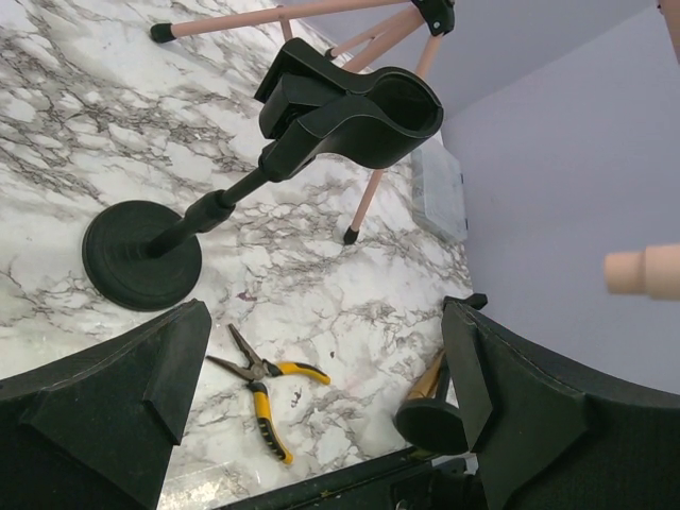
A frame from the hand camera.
Input: Is pixel (537, 183) less than 0.6 m out from the lens? Yes or no?
Output: no
Input: the depth at pixel (336, 304)? In m, please. Number only.
Output: 0.587
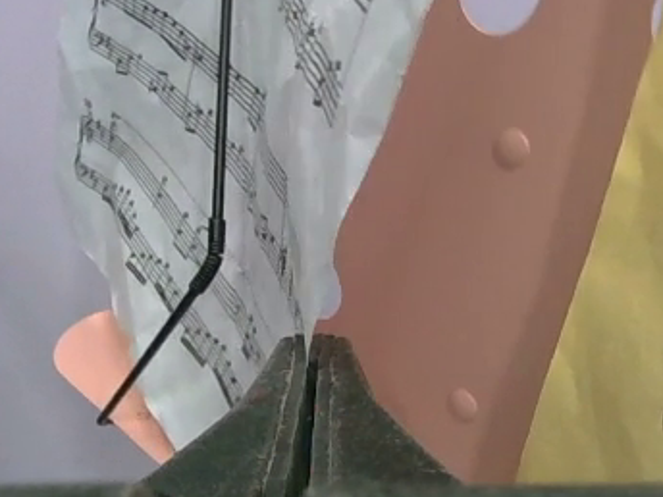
Input: Is pixel (450, 353) less than 0.29 m out from the lens? Yes or no?
Output: yes
Input: the depth at pixel (145, 83)? In m, please. Number only.
Output: 0.238
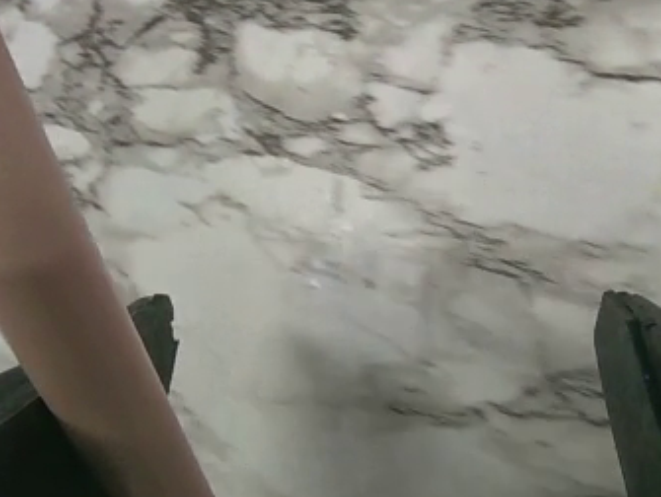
Input: Is pixel (452, 310) less than 0.09 m out from the lens? Yes or no?
Output: no
Input: the depth at pixel (407, 446)? In m, please. Number only.
Output: 0.170
